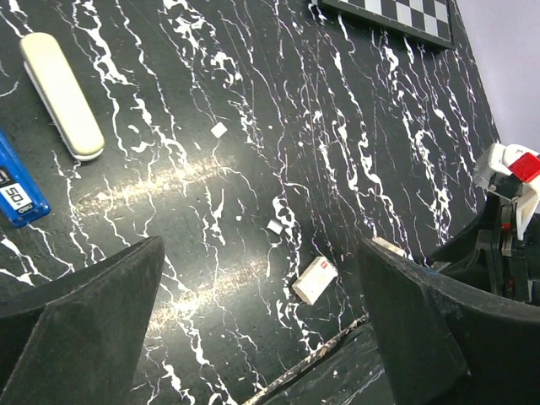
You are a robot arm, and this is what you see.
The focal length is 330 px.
depth at the spot at (436, 288): 8.5 cm
depth to the spot at (504, 50): 66.0 cm
depth order the spot at (364, 225) vs the spot at (150, 266) - farther: the spot at (364, 225)
direct distance the spot at (78, 210)–the spot at (436, 288): 31.9 cm
the spot at (248, 365) depth: 37.7 cm
